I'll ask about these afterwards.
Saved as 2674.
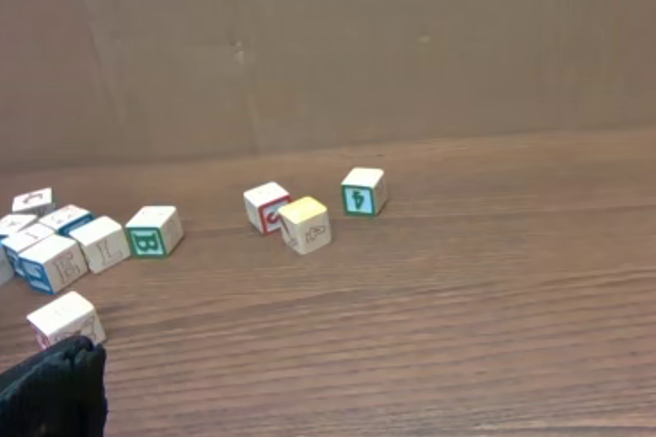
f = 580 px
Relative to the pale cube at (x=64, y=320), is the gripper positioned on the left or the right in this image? Right
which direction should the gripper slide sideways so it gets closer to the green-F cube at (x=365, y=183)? Left
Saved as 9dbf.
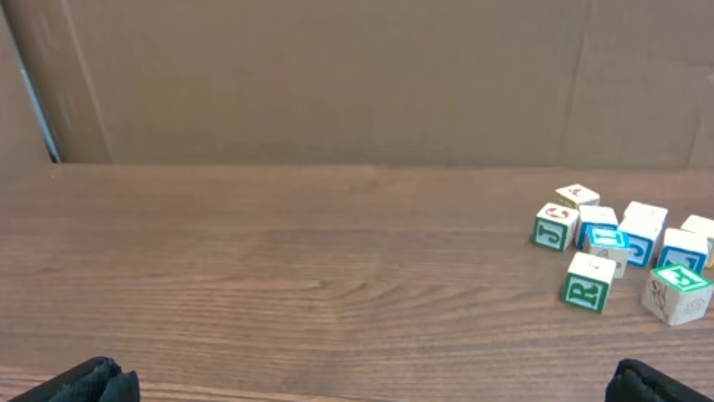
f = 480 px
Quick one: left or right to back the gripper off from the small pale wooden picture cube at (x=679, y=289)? Left
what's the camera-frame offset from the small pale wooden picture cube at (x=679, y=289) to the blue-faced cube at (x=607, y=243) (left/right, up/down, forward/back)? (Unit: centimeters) Left: 2.2cm / up: 3.0cm / forward: 5.3cm
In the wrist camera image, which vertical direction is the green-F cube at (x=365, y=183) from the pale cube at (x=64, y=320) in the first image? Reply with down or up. Up
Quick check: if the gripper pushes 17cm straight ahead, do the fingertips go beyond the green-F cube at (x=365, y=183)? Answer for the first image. No
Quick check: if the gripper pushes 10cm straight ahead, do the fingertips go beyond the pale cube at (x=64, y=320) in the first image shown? No
